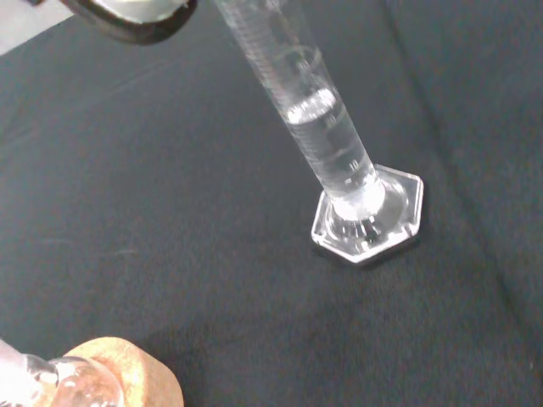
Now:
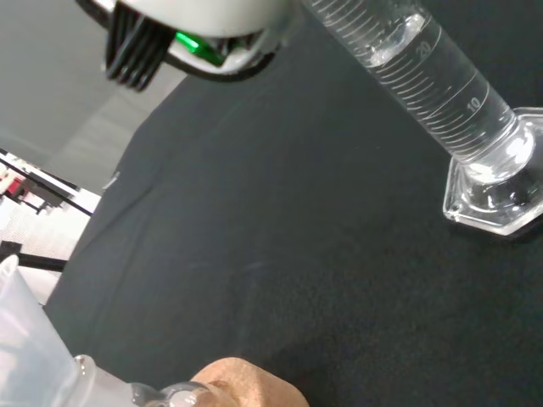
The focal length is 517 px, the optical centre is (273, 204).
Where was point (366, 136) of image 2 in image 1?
[249, 154]
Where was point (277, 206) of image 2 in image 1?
[155, 199]
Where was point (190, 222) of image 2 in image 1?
[50, 195]
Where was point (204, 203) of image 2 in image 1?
[69, 179]
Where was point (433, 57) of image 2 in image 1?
[334, 125]
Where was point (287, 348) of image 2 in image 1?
[158, 332]
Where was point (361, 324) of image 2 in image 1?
[231, 317]
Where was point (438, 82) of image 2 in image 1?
[333, 143]
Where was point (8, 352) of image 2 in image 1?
out of view
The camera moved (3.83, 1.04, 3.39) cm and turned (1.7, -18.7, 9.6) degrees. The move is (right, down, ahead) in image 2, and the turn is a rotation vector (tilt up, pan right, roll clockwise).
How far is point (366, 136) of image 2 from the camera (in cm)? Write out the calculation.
Same point in image 1: (249, 154)
Lens distortion: small
With the camera's turn undone = (249, 154) rotated by (-1.7, 18.7, -9.6) degrees = (414, 158)
Parallax in x = 414 - 366 = 48 px
Pixels from centre = 414 - 273 = 141 px
Depth = (focal length * move right - pixels from centre * move ahead) / parallax = (517 * 3.83 - 141 * 3.39) / 48 = (1980.11 - 477.99) / 48 = 1502.12 / 48 = 31.3 cm
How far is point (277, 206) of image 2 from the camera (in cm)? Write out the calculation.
Same point in image 1: (155, 199)
Lens distortion: small
With the camera's turn undone = (155, 199) rotated by (-1.7, 18.7, -9.6) degrees = (327, 220)
Parallax in x = 327 - 277 = 50 px
Pixels from centre = 327 - 273 = 54 px
Depth = (focal length * move right - pixels from centre * move ahead) / parallax = (517 * 3.83 - 54 * 3.39) / 50 = (1980.11 - 183.06) / 50 = 1797.05 / 50 = 35.9 cm
